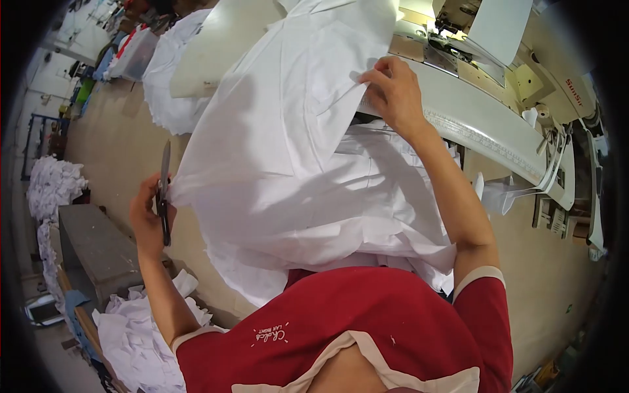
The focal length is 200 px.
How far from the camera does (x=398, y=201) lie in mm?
322

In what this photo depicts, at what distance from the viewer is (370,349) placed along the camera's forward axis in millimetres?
156

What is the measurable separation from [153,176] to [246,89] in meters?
0.18

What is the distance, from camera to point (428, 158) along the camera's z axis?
0.811ft

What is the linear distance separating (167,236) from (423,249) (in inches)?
13.50

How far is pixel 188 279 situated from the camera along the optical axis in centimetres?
103.8

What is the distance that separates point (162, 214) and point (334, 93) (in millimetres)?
306

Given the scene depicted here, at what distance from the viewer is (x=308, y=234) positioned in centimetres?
30.0

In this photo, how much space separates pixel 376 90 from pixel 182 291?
1298 millimetres

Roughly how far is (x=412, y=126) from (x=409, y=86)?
0.06 m

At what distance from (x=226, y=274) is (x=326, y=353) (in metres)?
0.47

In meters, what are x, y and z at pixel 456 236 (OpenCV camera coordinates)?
(0.233, 0.054, 0.249)

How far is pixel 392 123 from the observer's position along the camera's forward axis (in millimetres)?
256

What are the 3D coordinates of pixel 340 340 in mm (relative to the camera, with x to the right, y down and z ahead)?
(36, 147, 176)

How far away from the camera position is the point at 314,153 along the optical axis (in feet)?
0.99

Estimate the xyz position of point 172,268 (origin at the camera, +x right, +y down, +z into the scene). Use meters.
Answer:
(-0.962, 0.478, 1.165)

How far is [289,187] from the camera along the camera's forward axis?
0.41 m

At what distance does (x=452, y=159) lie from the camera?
0.783ft
